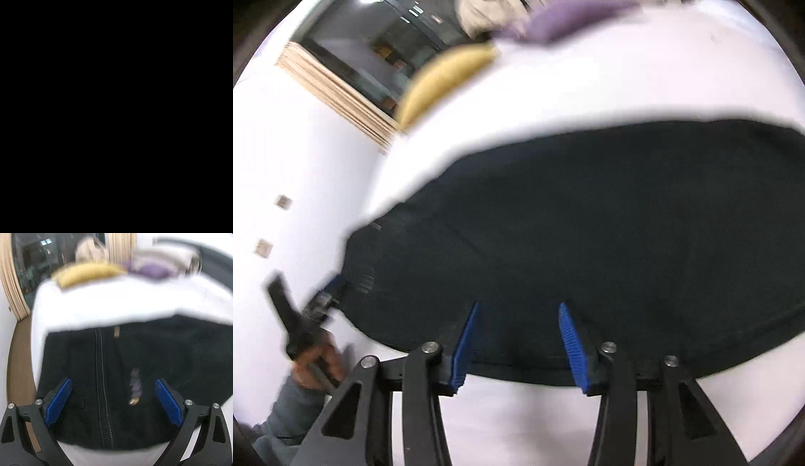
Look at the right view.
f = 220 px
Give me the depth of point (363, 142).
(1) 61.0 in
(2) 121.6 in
(1) 61.0 in
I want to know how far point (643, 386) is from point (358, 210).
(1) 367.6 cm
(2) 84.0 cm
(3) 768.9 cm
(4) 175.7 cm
(4) 175.7 cm
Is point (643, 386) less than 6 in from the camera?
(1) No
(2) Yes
(2) Yes
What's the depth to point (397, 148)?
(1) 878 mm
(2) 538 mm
(2) 538 mm
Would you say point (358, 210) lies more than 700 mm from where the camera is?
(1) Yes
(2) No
(1) Yes
